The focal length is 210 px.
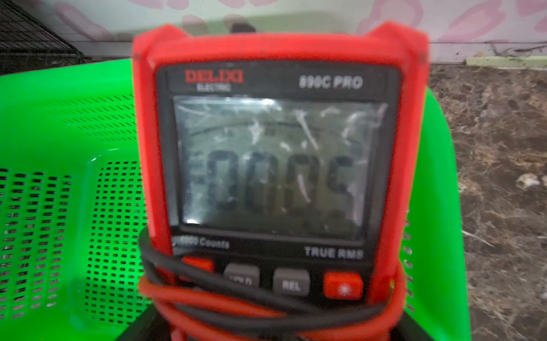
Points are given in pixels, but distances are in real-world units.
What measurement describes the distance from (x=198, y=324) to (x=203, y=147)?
4.9cm

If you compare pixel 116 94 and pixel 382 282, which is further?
pixel 116 94

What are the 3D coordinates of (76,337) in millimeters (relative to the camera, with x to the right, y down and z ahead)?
(-198, 157, 204)

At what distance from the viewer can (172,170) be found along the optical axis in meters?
0.06

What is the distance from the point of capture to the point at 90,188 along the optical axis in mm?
243

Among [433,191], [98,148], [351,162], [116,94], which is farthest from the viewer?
[98,148]

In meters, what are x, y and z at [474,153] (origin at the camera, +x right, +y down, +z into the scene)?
(0.184, -0.014, 0.192)

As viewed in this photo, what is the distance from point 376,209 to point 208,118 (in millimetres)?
55

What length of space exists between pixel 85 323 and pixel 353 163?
1.022ft

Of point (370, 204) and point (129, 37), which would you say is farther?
point (129, 37)

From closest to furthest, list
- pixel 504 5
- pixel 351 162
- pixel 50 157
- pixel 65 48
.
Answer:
pixel 351 162, pixel 504 5, pixel 50 157, pixel 65 48

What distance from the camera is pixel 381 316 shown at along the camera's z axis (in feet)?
0.20

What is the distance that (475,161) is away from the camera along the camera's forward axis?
19.1cm

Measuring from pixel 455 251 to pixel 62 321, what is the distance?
34.2 cm

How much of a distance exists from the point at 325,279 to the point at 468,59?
27.6cm

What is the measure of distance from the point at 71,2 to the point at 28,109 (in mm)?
153

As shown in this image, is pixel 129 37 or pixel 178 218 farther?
pixel 129 37

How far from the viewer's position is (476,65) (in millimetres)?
202

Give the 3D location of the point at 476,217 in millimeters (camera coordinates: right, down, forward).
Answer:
(180, 39, 185)

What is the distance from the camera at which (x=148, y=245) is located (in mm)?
66

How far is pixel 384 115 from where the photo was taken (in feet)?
0.18

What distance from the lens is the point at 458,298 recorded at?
99 mm

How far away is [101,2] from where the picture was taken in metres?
0.24
